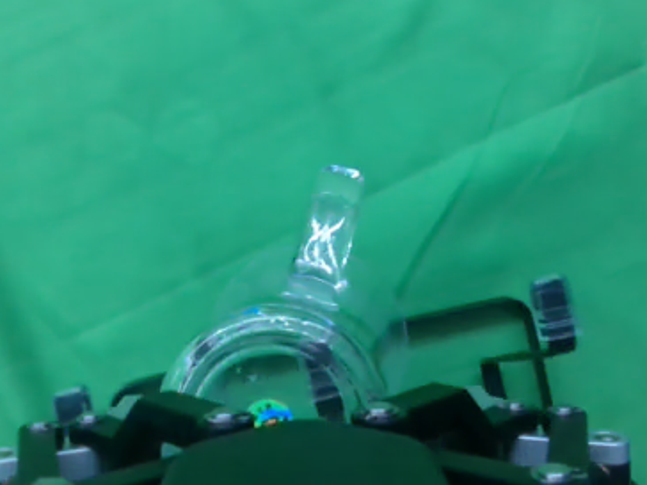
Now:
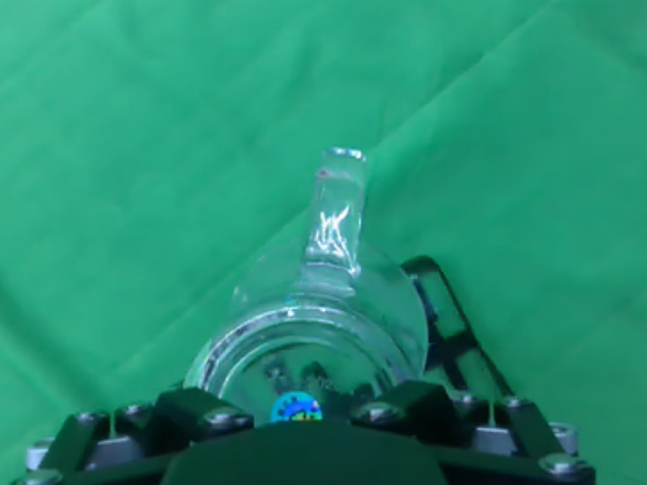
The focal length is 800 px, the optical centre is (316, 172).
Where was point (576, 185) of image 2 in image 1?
out of view
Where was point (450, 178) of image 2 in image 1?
[566, 206]
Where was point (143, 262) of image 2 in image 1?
[149, 208]
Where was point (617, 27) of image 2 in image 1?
out of view
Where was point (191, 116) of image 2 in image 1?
[262, 42]
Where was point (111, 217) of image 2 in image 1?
[126, 141]
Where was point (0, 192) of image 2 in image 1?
out of view
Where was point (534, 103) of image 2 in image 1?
out of view
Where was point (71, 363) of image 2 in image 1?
[18, 314]
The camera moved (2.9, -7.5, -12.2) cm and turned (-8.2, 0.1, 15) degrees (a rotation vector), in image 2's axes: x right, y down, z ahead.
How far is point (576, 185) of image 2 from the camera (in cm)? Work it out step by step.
Same point in image 1: out of view, so can't triangulate
Estimated depth ≈ 51.0 cm
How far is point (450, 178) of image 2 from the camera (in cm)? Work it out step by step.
Same point in image 1: (566, 206)
Lens distortion: small
Without the rotation = (566, 206) rotated by (8.2, -0.1, -15) degrees = (552, 26)
Parallax in y = 26 - 178 = -152 px
Pixels from centre = 26 - 172 = -146 px
Depth = (focal length * move down - pixels from centre * move ahead) / parallax = (800 * (-7.5) - (-146) * (-12.2)) / (-152) = (-6000 - 1781.2) / (-152) = -7781.2 / (-152) = 51.2 cm
